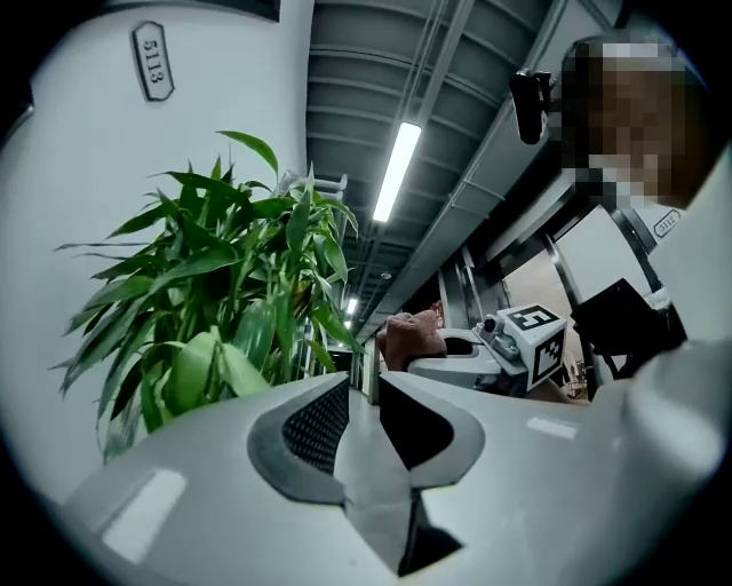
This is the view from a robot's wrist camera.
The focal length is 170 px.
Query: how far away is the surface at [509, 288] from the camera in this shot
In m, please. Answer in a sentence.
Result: The surface at [509, 288] has a depth from the camera of 2.14 m.
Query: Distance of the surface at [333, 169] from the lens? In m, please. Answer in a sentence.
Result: Relative to the camera, the surface at [333, 169] sits at a depth of 1.87 m.
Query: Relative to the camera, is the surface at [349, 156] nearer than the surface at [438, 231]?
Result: yes
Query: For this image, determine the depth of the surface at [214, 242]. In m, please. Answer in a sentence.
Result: The surface at [214, 242] lies at roughly 0.20 m from the camera.
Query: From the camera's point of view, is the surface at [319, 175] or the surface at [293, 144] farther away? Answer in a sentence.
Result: Of the two, the surface at [293, 144] and the surface at [319, 175], the farther is the surface at [319, 175].
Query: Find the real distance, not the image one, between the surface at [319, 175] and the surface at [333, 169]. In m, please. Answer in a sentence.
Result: A straight line from the surface at [319, 175] to the surface at [333, 169] would be 0.20 m long.
